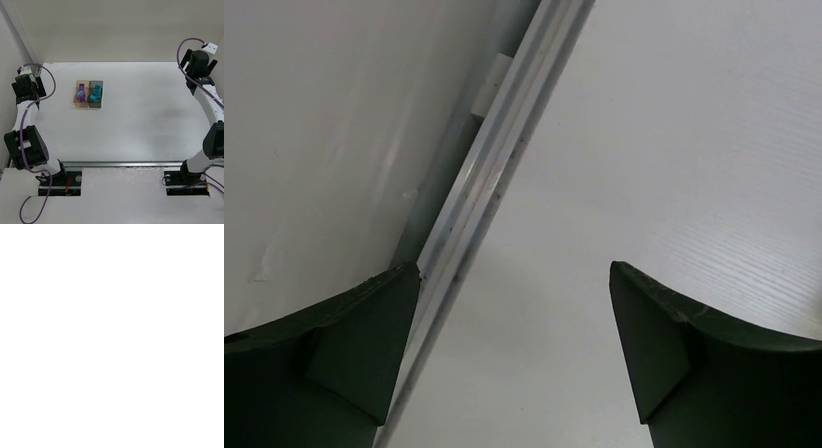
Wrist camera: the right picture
Check whether the aluminium rail @ (490, 154) lies right of the TCP. (Y/N)
Answer: N
Is the gripper going to be short of the aluminium rail @ (490, 154) even after moving 20 centimeters in the direction it points? (Y/N)
Answer: N
